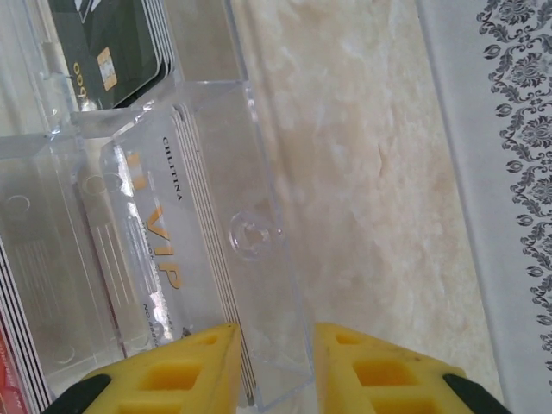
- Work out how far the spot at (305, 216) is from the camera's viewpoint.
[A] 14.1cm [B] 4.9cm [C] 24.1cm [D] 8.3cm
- [C] 24.1cm
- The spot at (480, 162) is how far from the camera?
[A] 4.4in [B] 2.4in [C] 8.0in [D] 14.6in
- [D] 14.6in
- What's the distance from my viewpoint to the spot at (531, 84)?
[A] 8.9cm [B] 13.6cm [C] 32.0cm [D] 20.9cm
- [C] 32.0cm
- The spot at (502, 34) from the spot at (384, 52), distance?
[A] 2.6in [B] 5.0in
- [B] 5.0in
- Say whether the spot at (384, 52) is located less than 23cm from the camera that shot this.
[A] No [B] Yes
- [A] No
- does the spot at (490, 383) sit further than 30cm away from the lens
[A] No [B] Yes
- [B] Yes
